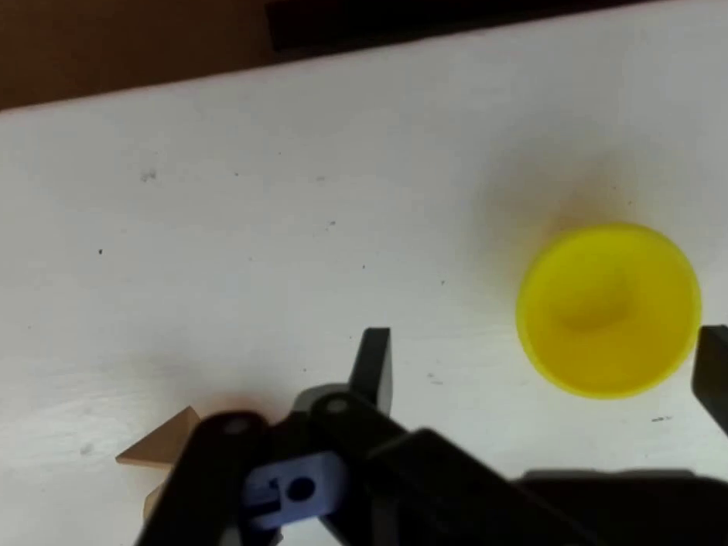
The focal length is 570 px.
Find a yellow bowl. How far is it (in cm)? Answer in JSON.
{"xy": [610, 293], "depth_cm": 20.7}
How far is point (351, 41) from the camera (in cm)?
98.7
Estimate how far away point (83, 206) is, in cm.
21.9
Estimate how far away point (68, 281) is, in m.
0.226
